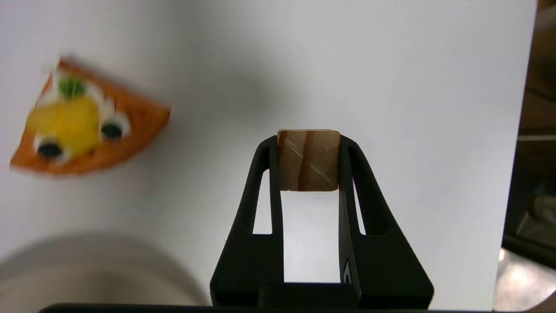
Q: am i right that the spot at <478, 267> is further from camera than the cube located at <309, 159>
Format: JSON
A: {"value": true}
Q: Distance, the spot at <425, 79> to the cube located at <309, 159>? (Unit: centimetres) Roughly is fine. Format: JSON
A: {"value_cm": 21}
Q: Camera distance of the spot at <213, 260>? (Unit: centimetres) Roughly is fine. Format: JSON
A: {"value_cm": 25}
